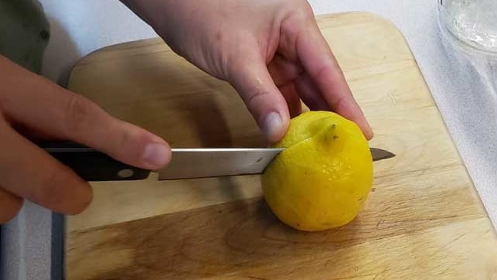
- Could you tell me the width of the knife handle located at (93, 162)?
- roughly 18 mm
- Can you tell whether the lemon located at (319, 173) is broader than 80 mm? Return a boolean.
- false
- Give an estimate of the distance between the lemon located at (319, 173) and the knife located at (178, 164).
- roughly 88 mm
